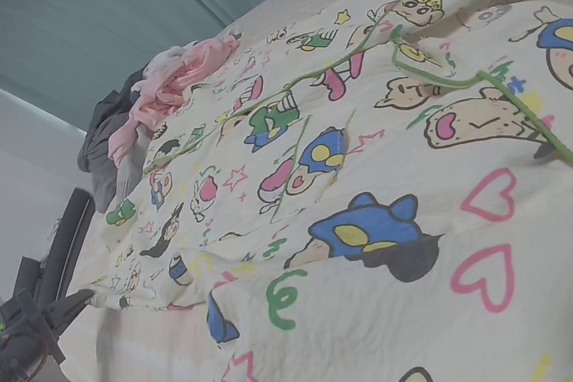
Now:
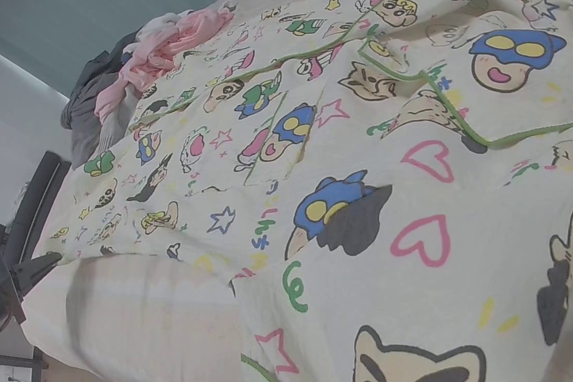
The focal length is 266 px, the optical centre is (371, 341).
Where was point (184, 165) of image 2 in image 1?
[196, 213]
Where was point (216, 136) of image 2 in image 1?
[229, 176]
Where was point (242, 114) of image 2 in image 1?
[255, 146]
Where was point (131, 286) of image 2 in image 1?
[153, 356]
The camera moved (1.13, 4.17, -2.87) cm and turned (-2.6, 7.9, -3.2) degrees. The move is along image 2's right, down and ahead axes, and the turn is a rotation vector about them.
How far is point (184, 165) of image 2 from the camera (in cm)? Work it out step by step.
Match in image 1: (196, 213)
Lens distortion: too large to triangulate
Depth by eye: about 17.9 cm
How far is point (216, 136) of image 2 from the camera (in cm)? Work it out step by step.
Match in image 1: (229, 176)
Lens distortion: too large to triangulate
Depth by eye: about 17.0 cm
